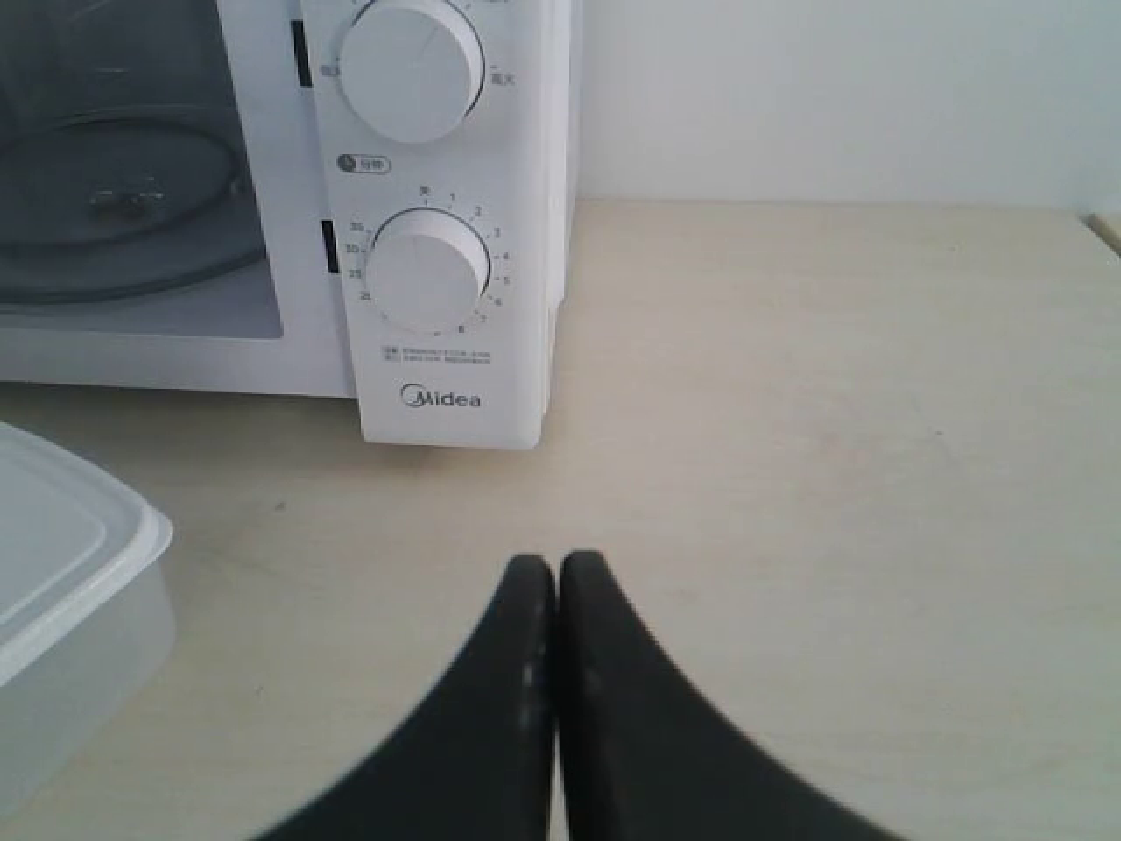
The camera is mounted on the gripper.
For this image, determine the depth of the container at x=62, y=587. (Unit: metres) That's 0.272 metres.
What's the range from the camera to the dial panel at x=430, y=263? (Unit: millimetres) Maybe 325 millimetres.
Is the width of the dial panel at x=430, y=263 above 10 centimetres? no
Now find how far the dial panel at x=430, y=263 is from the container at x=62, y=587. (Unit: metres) It comes to 0.161 metres.
